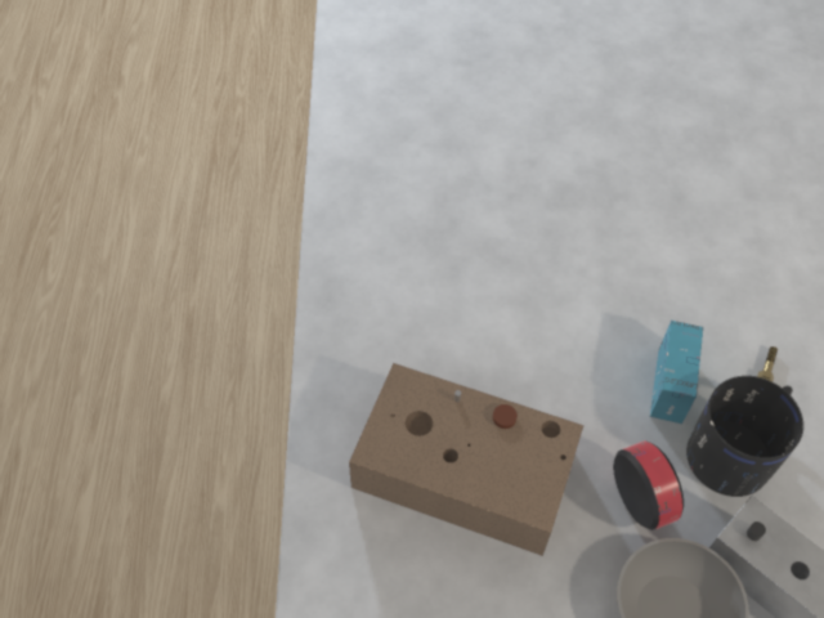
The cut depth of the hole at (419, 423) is 2 cm.
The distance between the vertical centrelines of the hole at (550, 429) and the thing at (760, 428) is 20 cm.
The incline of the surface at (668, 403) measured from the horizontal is 90 deg.
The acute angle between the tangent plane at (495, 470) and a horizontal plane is 0 deg.
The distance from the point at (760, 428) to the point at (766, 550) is 16 cm.
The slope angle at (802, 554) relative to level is 1 deg.
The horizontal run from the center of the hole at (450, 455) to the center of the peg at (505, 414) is 7 cm.
